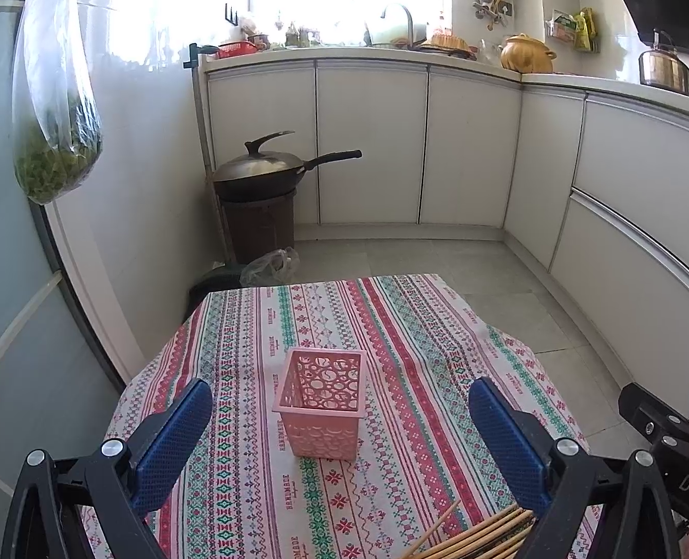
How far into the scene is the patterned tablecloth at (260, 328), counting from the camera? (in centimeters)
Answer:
about 46.9 cm
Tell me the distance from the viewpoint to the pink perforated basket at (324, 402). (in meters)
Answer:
about 0.332 m
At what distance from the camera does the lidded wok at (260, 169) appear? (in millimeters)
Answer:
about 846 mm
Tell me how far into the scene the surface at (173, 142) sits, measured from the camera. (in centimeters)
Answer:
about 76.2 cm
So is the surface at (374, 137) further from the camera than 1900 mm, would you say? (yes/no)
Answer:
no
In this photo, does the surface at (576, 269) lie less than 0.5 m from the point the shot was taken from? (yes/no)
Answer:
no
